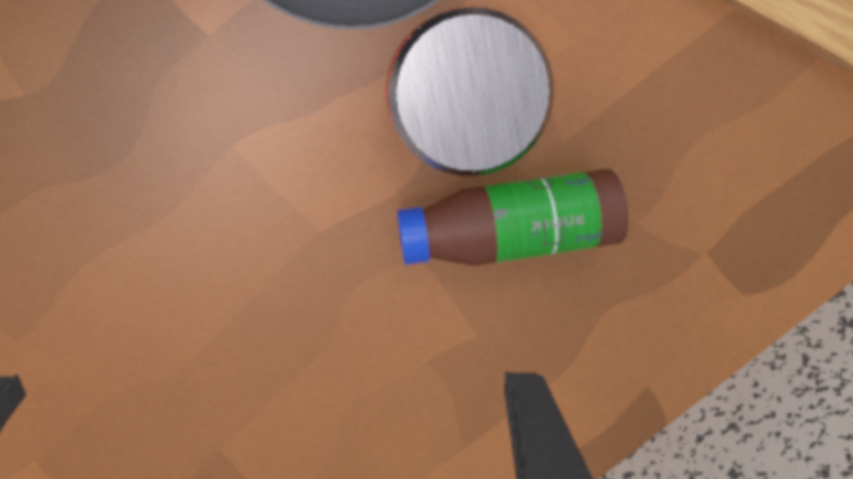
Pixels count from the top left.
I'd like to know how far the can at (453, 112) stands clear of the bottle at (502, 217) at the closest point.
About 0.8 cm.
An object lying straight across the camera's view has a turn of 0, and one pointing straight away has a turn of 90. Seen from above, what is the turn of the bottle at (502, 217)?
About 7 deg.
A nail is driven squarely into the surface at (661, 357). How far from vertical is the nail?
About 0 deg.
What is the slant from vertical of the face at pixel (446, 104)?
About 90 deg.
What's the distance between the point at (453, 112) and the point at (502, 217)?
About 6.0 cm.
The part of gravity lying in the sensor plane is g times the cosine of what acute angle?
About 72 deg.
